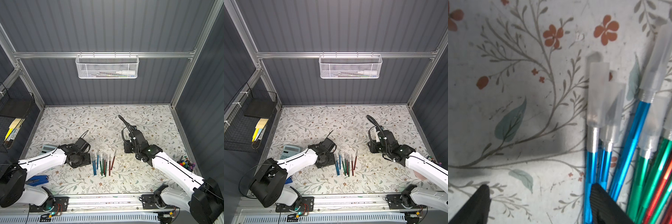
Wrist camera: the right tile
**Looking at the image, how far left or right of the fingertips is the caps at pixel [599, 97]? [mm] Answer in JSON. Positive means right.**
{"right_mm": 41}

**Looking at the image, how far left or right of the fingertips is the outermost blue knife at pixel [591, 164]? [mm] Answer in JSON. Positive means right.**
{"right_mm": 40}

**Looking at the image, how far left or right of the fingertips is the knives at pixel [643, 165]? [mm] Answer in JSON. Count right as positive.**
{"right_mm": 87}

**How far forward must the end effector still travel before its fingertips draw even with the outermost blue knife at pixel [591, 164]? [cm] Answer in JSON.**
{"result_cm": 2.2}

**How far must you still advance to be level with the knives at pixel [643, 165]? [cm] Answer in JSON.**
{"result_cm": 2.9}

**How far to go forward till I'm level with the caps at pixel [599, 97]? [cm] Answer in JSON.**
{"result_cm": 3.2}

